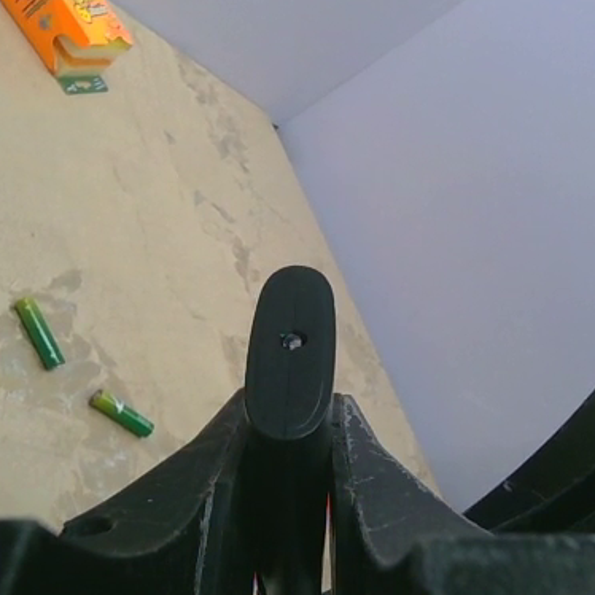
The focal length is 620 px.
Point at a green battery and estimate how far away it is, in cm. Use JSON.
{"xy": [116, 409], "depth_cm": 36.9}
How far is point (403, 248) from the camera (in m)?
0.915
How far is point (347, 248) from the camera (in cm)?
95.1
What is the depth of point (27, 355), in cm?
34.0
